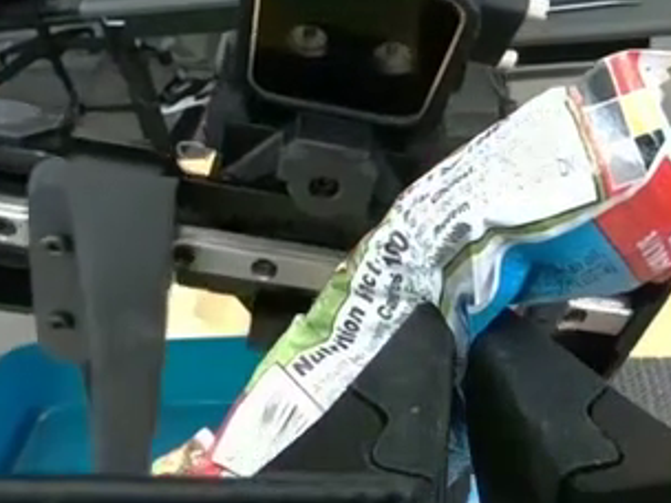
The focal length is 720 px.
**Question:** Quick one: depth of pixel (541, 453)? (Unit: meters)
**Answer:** 0.067 meters

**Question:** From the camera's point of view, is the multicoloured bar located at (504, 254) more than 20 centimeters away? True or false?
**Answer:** False

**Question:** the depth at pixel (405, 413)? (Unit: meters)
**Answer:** 0.070 meters

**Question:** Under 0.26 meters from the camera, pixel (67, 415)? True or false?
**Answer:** False

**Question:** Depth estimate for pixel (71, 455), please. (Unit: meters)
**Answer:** 0.566 meters

